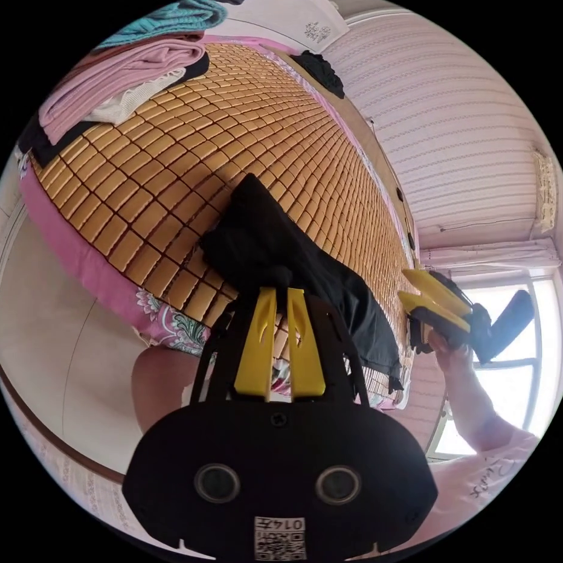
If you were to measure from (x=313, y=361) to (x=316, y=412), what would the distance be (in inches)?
1.02

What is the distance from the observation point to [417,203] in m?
1.52

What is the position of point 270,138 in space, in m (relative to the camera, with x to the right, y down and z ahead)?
(-0.024, -0.290, 0.275)

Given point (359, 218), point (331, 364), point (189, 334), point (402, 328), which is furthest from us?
point (402, 328)

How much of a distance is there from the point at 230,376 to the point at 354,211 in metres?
0.54

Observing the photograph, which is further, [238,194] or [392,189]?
[392,189]

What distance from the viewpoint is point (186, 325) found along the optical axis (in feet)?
0.57

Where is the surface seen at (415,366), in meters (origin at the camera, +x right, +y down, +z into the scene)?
(1.726, 1.093, 1.609)

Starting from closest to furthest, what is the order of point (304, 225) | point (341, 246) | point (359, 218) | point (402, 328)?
point (304, 225), point (341, 246), point (359, 218), point (402, 328)

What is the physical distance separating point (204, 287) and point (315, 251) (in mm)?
199

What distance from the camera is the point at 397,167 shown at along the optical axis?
1327mm

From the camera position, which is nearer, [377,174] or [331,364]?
[331,364]

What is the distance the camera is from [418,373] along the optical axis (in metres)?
1.53

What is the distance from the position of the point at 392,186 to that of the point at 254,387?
61.28 inches

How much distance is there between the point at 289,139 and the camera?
311mm

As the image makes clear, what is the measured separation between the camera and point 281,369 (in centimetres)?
24.7

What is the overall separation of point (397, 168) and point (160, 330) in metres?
2.23

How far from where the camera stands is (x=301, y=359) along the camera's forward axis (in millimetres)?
72

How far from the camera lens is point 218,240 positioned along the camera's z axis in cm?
18.4

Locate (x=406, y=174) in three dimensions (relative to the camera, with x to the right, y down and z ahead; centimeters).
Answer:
(136.2, -118.6, 133.6)

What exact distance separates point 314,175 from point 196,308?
374 mm

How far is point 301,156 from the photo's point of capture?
32.9 cm

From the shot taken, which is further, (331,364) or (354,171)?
(354,171)
